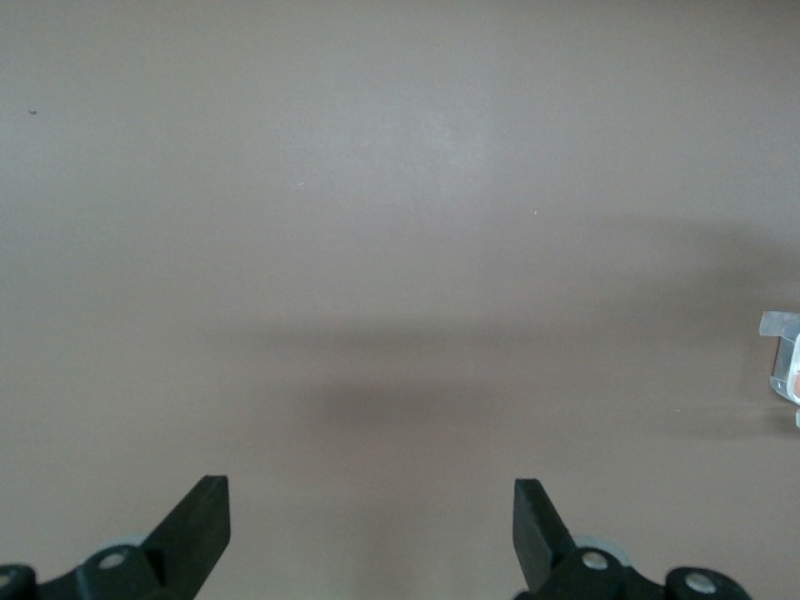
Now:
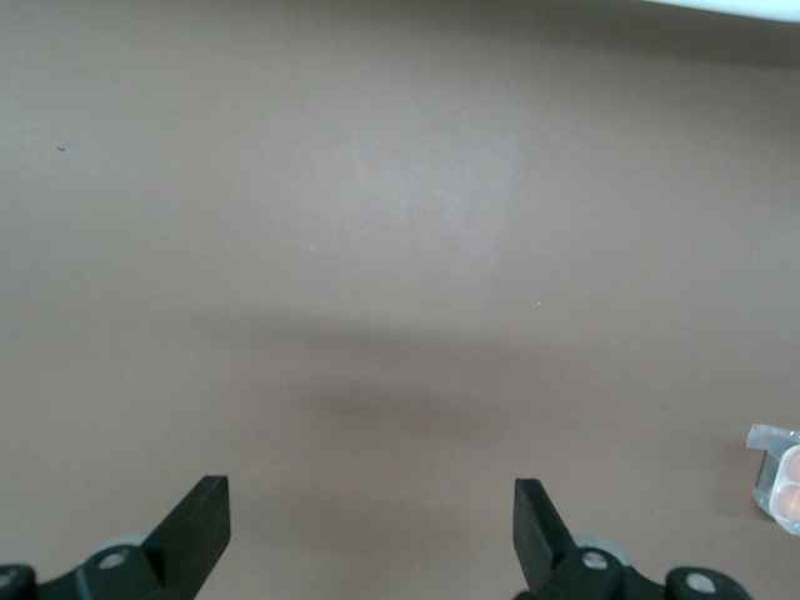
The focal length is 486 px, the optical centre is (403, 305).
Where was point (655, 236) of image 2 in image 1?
[648, 130]
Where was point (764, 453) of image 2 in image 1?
[778, 339]
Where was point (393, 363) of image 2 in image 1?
[395, 290]
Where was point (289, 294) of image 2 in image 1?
[283, 233]
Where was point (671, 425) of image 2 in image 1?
[682, 322]
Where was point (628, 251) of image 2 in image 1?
[621, 149]
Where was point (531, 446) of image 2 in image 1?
[543, 359]
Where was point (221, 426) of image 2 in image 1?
[233, 374]
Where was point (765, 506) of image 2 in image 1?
[783, 390]
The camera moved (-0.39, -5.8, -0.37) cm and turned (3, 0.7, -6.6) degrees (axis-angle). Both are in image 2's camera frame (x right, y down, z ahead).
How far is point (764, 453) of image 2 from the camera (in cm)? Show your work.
Same point in image 1: (778, 339)
Lens distortion: small
Corrected for the turn = (778, 339) rotated by (-3, -0.7, 6.6) degrees = (764, 407)
Shift in y = 407 − 453 = -46 px
Pixels from centre = 407 − 305 = 102 px
Depth = (focal length × move down − pixels from centre × move ahead) / shift = (486 × (-5.8) − 102 × (-0.37)) / (-46) = (-2818.8 − (-37.74)) / (-46) = -2781.06 / (-46) = 60.5 cm
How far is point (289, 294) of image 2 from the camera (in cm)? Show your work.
Same point in image 1: (283, 233)
Lens distortion: small
Corrected for the turn = (283, 233) rotated by (-3, -0.7, 6.6) degrees = (285, 245)
Shift in y = 245 − 294 = -49 px
Pixels from centre = 245 − 305 = -60 px
Depth = (focal length × move down − pixels from centre × move ahead) / shift = (486 × (-5.8) − (-60) × (-0.37)) / (-49) = (-2818.8 − 22.2) / (-49) = -2841 / (-49) = 58.0 cm
